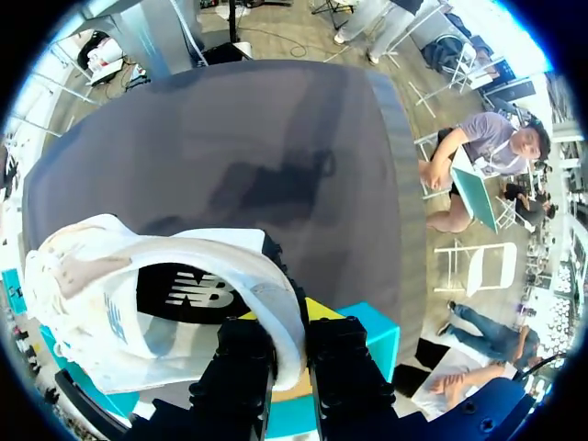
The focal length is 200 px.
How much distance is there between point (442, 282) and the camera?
148.1 centimetres

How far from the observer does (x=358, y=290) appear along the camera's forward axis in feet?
1.405

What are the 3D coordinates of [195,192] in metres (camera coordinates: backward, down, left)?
(-0.351, -0.065, 0.194)

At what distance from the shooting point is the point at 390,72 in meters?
1.313

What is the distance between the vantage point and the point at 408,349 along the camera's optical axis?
1.600 feet

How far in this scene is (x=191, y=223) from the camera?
0.351 m

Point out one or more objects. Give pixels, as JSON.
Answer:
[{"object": "shoe", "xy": [139, 304]}]

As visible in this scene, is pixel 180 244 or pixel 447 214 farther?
pixel 447 214

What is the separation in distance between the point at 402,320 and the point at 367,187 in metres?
0.407

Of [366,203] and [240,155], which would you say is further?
[366,203]

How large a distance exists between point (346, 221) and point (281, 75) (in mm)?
390

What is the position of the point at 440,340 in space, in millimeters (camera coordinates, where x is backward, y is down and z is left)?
(-1597, 1473, -1889)

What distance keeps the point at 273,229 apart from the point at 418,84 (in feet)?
7.814

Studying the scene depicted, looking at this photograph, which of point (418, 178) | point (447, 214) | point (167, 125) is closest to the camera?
point (167, 125)

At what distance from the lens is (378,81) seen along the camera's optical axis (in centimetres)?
43.4

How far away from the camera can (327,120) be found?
0.400 metres

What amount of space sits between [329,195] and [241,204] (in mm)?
184

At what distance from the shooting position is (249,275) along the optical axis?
0.270ft
